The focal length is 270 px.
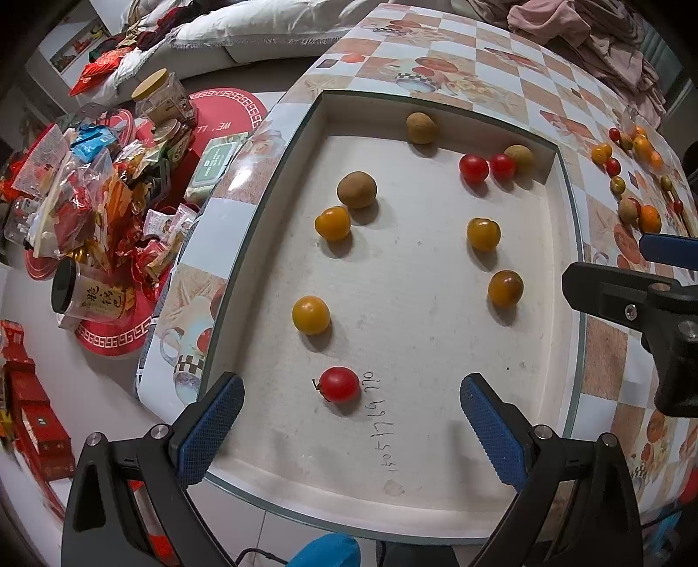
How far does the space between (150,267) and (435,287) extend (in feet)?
1.394

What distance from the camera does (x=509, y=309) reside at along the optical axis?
0.500 ft

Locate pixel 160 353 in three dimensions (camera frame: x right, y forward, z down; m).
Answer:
(-0.149, 0.168, 0.044)

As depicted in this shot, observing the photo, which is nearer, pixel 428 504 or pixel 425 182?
pixel 428 504

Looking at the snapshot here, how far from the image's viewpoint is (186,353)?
0.542ft

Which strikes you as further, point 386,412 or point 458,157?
point 458,157

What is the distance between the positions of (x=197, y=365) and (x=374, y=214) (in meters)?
0.161

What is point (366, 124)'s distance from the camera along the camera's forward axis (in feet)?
0.649

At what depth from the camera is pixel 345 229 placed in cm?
16.0

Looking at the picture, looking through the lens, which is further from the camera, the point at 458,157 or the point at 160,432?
the point at 458,157

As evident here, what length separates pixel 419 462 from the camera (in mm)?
134

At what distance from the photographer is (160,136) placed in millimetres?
404

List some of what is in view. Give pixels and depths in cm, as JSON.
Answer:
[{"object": "brown round longan", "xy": [357, 189], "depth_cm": 15.8}, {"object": "yellow-orange tomato", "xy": [311, 314], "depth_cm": 14.2}, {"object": "single longan", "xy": [421, 128], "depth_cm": 17.2}, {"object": "yellow tomato", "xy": [333, 223], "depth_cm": 15.6}, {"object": "stem", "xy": [317, 386], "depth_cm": 13.9}, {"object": "darker amber tomato", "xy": [505, 288], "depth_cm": 13.8}]

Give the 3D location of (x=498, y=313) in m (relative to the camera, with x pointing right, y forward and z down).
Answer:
(0.093, 0.152, 0.010)

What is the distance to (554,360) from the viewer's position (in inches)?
5.47

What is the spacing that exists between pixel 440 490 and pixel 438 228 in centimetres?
17.0

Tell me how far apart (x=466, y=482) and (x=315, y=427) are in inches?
4.01

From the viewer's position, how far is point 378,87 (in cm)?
21.6
